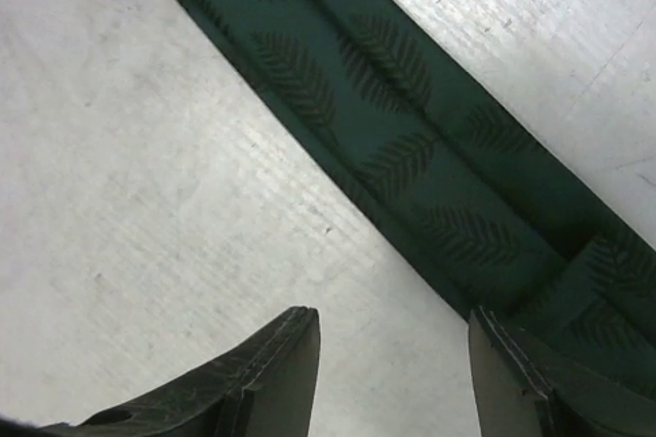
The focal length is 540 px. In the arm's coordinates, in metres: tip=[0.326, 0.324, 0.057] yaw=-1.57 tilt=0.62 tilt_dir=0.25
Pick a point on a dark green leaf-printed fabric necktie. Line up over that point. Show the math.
Dark green leaf-printed fabric necktie: pixel (492, 219)
Spot straight below the gripper: (408, 261)
Gap right in the image ≈ 0.030 m
Gap up in the image ≈ 0.018 m
Image right, in the arm's axes = (cos(yaw), sin(yaw)) = (cos(-1.57), sin(-1.57)) = (0.001, -1.000)
Image up, in the arm's axes = (-sin(yaw), cos(yaw)) = (1.000, 0.001)
Move = gap right * image right + gap up * image up = 0.030 * (0.001, -1.000) + 0.018 * (1.000, 0.001) = (0.018, -0.030) m
Goal = tip + move = (0.326, 0.324) + (0.018, -0.030) = (0.344, 0.294) m
Length of the move = sqrt(0.018^2 + (-0.030)^2) = 0.035 m
Lined up before the move (within 0.02 m)? 0.035 >= 0.02, so no
